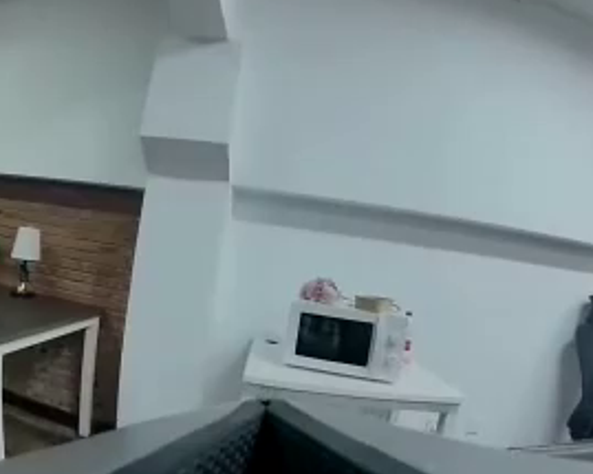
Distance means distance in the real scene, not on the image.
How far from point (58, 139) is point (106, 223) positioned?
57.8 centimetres

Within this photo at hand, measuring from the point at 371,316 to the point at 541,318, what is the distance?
1332 millimetres

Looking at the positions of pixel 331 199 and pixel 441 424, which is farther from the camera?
pixel 331 199

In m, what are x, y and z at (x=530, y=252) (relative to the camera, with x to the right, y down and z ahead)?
(1.385, 0.086, 1.786)

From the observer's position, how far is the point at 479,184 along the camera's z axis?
1.651 m

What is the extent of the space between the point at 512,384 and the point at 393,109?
5.591 ft

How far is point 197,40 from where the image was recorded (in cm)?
144.6

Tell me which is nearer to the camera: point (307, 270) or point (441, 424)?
point (441, 424)

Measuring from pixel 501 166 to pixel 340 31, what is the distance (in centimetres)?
114.4

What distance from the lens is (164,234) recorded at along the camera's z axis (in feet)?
4.926

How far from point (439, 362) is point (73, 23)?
3.040m

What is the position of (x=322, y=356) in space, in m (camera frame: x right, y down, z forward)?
(0.104, 0.447, 1.209)

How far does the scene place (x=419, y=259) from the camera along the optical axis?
5.717 ft

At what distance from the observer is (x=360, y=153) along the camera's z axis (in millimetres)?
1625

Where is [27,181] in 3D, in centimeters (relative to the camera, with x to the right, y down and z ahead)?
(-165.5, -35.4, 167.0)

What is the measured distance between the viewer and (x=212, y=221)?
1521mm

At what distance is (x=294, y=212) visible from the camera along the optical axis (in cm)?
172.8

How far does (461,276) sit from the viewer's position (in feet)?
5.731

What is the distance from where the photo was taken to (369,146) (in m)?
1.631

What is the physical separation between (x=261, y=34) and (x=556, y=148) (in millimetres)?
1831

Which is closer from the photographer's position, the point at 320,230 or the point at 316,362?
the point at 316,362
